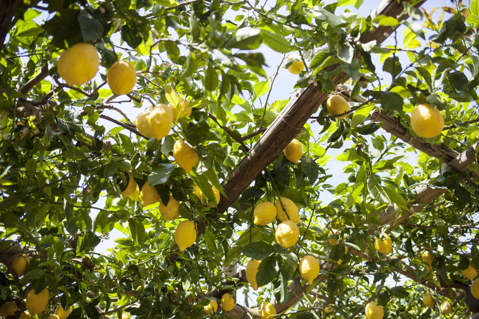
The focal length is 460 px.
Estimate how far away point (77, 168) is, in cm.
137.2
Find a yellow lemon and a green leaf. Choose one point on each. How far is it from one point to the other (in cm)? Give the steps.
Yellow lemon: at (78, 64), depth ~ 93.5 cm
Green leaf: at (245, 39), depth ~ 89.3 cm
Offset in the image plane ~ 33.9 cm
Depth offset = 93.5 - 89.3 = 4.2 cm
Total distance = sqrt(offset in the image plane**2 + depth offset**2) = sqrt(33.9**2 + 4.2**2) = 34.2 cm
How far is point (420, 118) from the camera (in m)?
1.034
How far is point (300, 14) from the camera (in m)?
1.316
